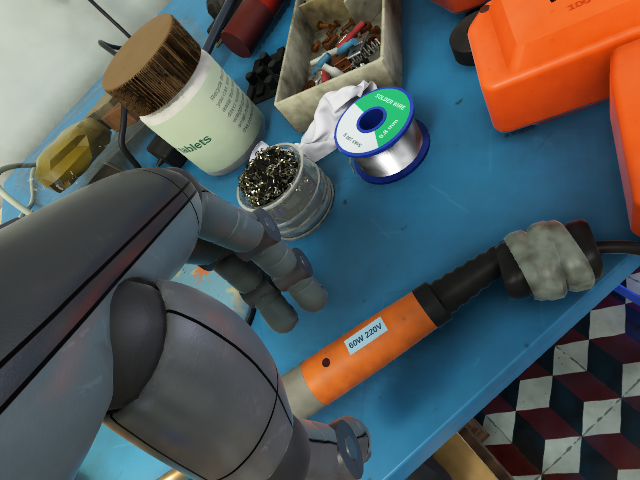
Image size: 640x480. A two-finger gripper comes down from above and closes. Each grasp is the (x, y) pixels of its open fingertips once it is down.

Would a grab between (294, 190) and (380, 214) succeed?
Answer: No

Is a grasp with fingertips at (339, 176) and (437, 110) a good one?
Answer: Yes

